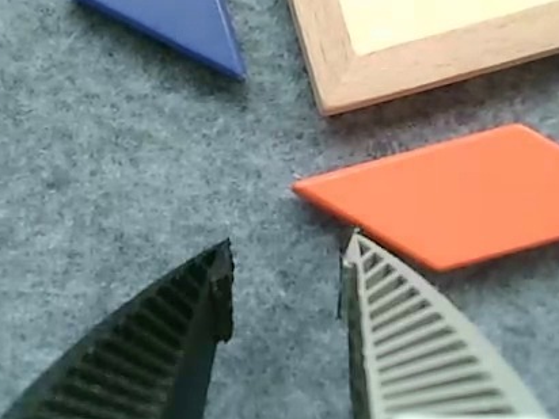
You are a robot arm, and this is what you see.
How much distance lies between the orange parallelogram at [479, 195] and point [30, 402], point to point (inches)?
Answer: 3.5
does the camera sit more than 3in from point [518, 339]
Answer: yes
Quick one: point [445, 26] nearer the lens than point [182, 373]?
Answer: no
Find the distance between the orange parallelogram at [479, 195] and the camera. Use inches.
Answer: 4.9
